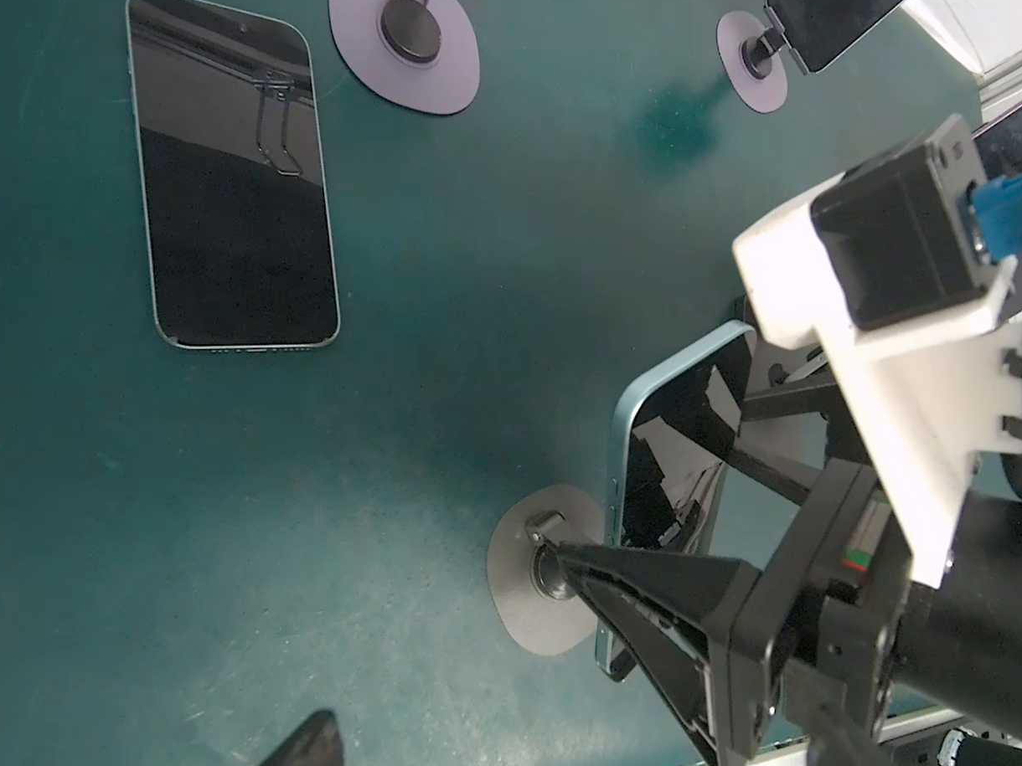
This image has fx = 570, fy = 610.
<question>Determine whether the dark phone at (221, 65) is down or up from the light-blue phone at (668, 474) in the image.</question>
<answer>up</answer>
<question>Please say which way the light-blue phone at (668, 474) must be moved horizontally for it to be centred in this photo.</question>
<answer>left</answer>
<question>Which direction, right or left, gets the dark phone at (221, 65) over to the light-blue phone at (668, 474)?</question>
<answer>right</answer>
